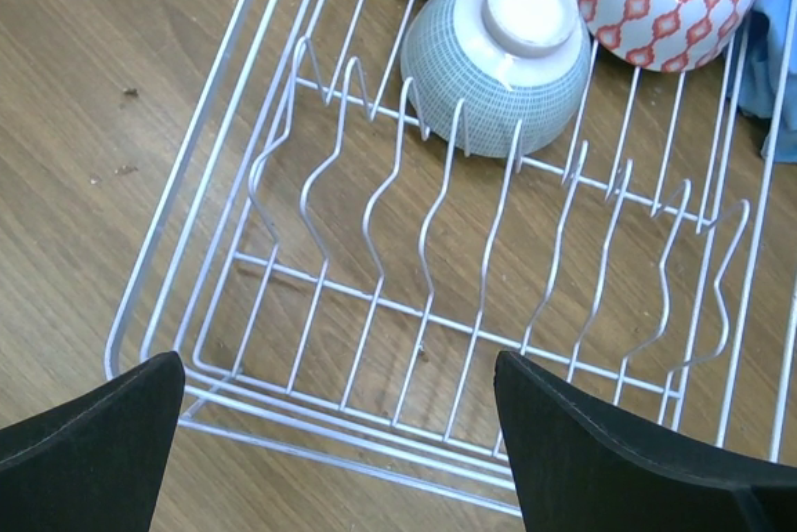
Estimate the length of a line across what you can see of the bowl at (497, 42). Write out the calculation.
Actual size ≈ 9.3 cm
Opposite edges: (418, 93), (586, 30)
Size in pixels = √((586 - 418)² + (93 - 30)²) = 179 px
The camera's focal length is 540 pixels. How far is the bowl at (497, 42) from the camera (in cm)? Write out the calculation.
Distance = focal length · actual size / size in pixels = 540 · 9.3 / 179 = 28.1 cm
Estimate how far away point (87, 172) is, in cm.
30.6
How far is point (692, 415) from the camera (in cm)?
34.0
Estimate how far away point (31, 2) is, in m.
0.31
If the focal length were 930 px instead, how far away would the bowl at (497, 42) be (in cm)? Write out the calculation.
Distance = focal length · actual size / size in pixels = 930 · 9.3 / 179 = 48.3 cm
